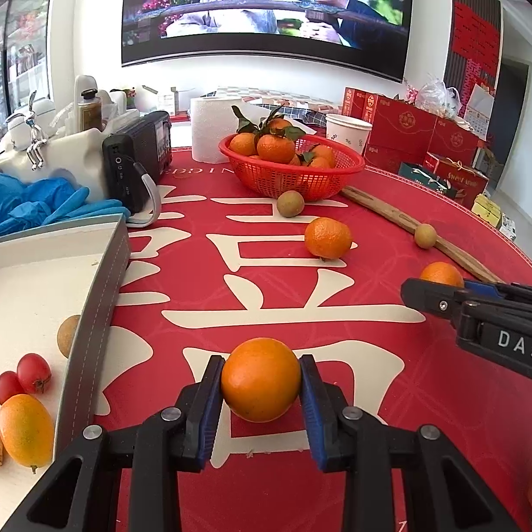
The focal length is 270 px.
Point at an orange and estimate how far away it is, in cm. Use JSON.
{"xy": [261, 375], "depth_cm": 9.4}
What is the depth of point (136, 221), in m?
0.23
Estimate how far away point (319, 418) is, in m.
0.07
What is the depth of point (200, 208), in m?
0.26
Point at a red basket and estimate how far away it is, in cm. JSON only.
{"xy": [267, 179], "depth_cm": 24.8}
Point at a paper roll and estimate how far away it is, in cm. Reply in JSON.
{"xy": [212, 118], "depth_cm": 30.7}
